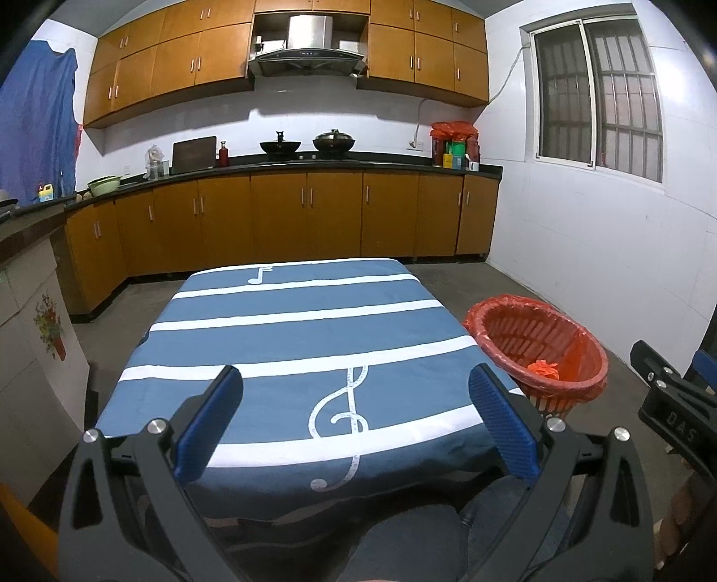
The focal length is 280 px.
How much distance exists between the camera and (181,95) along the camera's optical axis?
1.410 meters

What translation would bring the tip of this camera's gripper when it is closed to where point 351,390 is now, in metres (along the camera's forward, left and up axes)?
(0.179, 0.006, -0.081)

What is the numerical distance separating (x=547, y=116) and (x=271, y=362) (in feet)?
7.885

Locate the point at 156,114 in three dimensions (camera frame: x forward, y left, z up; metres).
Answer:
(1.551, 1.782, 1.577)

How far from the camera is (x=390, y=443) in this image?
0.242 meters

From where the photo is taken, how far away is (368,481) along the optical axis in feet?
0.722

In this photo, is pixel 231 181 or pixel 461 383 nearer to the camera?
pixel 461 383

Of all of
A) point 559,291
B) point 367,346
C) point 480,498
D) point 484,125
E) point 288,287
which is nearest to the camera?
point 480,498

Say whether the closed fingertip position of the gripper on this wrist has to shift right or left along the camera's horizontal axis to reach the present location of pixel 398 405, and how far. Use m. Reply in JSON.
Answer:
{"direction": "right", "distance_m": 0.046}

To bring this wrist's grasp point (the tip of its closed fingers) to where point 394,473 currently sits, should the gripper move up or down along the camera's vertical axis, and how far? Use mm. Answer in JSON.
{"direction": "down", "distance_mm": 144}

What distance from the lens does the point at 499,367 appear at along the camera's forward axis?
0.345 metres

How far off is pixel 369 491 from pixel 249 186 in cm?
178.6

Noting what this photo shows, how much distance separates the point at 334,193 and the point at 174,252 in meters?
1.211

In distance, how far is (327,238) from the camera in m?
1.875

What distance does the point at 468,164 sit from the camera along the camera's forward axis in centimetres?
206.7

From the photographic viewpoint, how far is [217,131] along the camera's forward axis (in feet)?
5.888

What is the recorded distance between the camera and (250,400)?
0.926ft

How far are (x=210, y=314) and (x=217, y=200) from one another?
1.463 meters

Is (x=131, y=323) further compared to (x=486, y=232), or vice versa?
(x=486, y=232)

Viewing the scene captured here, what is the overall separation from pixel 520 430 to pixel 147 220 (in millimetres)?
2171

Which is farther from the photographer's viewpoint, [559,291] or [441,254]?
[441,254]

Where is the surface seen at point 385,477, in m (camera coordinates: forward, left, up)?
(0.224, -0.028, -0.181)

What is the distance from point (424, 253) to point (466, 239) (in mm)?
403

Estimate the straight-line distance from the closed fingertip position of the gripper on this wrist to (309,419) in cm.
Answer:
17.6

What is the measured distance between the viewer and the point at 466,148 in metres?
2.072

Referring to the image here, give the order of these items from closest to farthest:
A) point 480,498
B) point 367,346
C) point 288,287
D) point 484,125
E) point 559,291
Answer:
point 480,498
point 367,346
point 288,287
point 559,291
point 484,125

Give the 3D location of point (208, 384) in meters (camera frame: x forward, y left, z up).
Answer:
(0.297, 0.188, -0.116)
